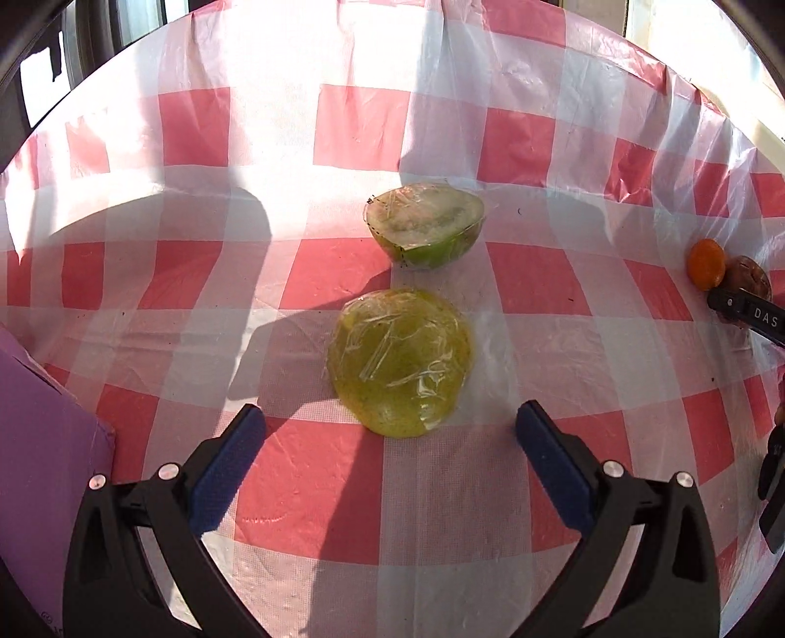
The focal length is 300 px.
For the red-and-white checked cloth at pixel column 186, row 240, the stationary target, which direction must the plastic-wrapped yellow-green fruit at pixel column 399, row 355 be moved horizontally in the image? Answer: Left
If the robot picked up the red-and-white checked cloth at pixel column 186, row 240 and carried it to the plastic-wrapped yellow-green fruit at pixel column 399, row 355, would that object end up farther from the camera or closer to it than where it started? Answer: Closer
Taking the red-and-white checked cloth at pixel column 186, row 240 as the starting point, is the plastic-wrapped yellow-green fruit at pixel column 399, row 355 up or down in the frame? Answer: Down
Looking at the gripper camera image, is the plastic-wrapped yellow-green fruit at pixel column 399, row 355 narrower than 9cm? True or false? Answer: True
